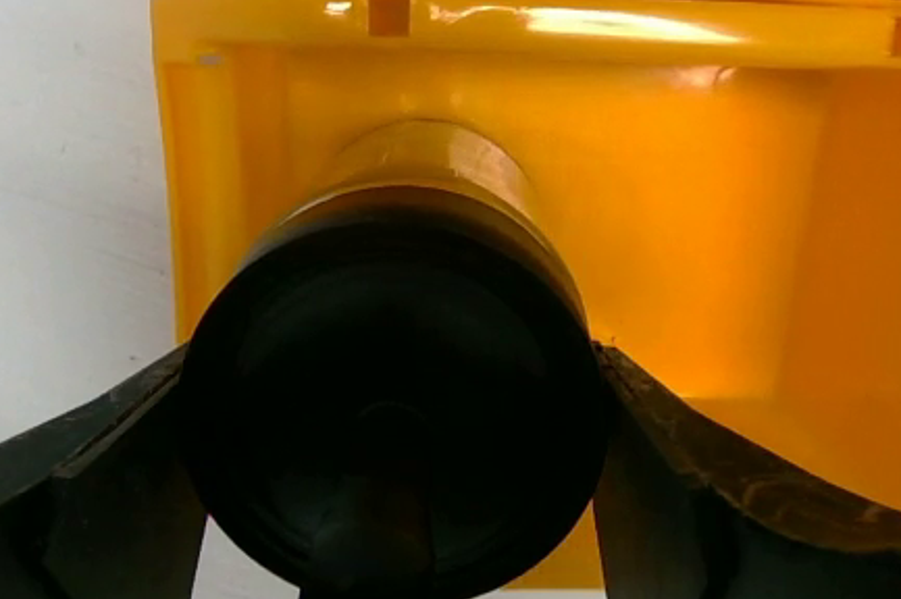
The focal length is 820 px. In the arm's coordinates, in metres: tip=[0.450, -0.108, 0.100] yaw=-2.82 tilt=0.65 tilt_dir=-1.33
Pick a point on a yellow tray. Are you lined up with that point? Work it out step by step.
Yellow tray: pixel (831, 217)
Spot straight below the gripper: (404, 359)
Gap right in the picture: about 0.111 m
Gap up in the picture: about 0.015 m
Picture right, in the arm's axes = (cos(yaw), sin(yaw)) = (cos(-2.82), sin(-2.82)) = (-0.949, -0.316)
Picture up, in the arm's axes = (-sin(yaw), cos(yaw)) = (0.316, -0.949)
Move = gap right * picture right + gap up * picture up = 0.111 * (-0.949, -0.316) + 0.015 * (0.316, -0.949) = (-0.101, -0.049) m
New position = tip + move = (0.450, -0.108) + (-0.101, -0.049) = (0.349, -0.157) m
Length of the move = sqrt((-0.101)^2 + (-0.049)^2) = 0.112 m
Lined up (within 0.02 m)? 0.112 >= 0.02, so no
